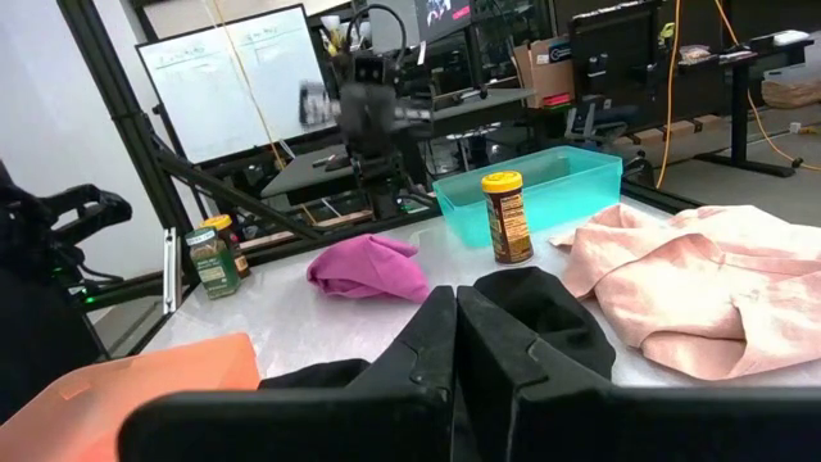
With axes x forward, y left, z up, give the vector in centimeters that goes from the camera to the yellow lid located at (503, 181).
(48.9, -10.0, 5.9)
